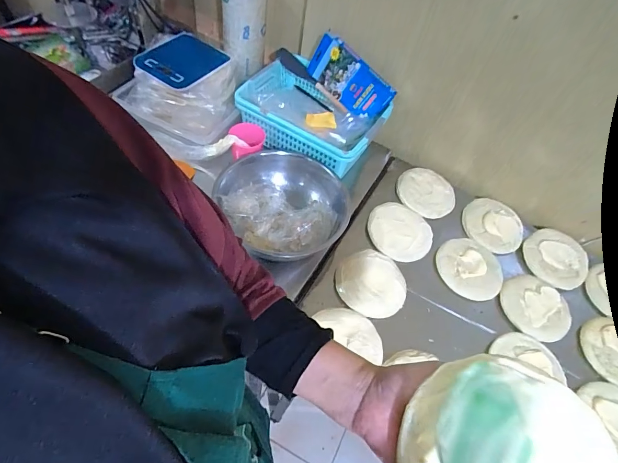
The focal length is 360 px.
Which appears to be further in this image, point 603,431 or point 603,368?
point 603,368

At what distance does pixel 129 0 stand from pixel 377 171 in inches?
27.93

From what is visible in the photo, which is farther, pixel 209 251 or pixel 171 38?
pixel 171 38

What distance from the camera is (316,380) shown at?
0.319 metres

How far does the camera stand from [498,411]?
0.776 ft

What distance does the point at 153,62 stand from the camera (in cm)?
75.5

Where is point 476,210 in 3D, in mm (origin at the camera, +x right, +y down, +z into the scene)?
(403, -50, 870)

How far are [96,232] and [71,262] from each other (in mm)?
17

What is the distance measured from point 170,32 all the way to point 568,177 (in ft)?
3.222

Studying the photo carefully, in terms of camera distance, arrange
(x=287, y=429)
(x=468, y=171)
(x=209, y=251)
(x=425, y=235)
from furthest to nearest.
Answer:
(x=287, y=429) → (x=468, y=171) → (x=425, y=235) → (x=209, y=251)

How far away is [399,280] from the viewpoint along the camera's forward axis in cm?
75.5

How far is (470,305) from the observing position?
29.45 inches

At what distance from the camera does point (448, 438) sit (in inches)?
9.30

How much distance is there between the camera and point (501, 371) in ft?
0.825

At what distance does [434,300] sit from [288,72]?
2.120 feet

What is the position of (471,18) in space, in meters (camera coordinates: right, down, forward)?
(0.326, -0.427, 0.724)

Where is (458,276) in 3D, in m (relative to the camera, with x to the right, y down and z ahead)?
(0.320, 0.097, 0.774)

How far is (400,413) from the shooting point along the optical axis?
277 mm

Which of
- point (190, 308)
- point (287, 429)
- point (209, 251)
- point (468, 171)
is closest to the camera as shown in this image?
point (190, 308)

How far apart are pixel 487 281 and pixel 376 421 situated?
58.8 cm

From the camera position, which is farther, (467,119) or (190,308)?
(467,119)

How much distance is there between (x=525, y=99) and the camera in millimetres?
725

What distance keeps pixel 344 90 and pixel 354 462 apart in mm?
1113
